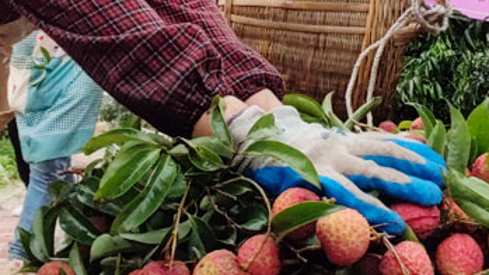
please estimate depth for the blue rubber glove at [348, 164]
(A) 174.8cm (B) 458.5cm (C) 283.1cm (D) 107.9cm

(D) 107.9cm

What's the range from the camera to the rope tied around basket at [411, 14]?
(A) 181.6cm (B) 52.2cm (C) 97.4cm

(A) 181.6cm

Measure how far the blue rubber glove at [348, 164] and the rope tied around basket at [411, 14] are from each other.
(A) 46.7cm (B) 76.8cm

(B) 76.8cm

